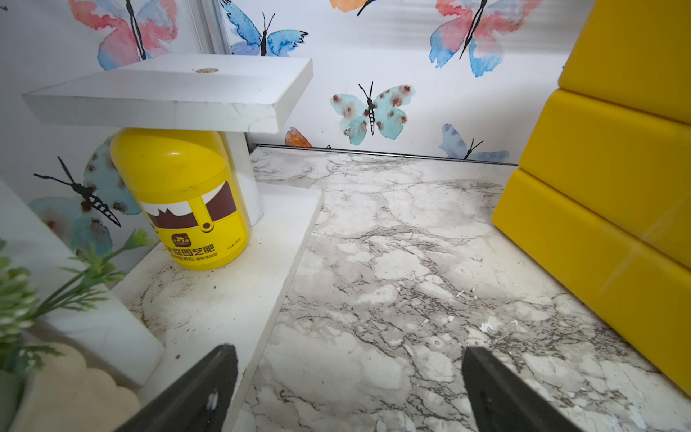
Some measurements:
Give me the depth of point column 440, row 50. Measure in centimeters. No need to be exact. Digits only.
39
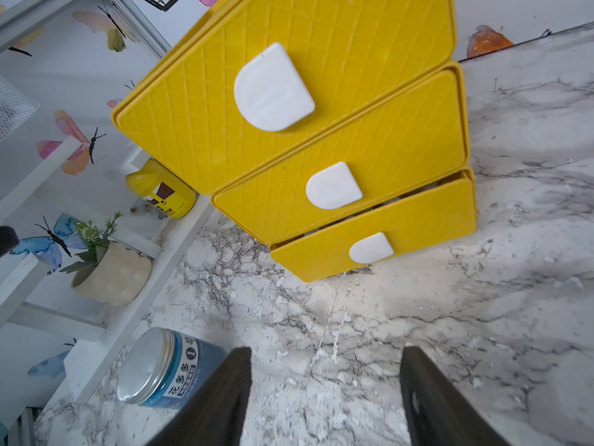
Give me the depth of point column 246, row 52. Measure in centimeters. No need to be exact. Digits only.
13
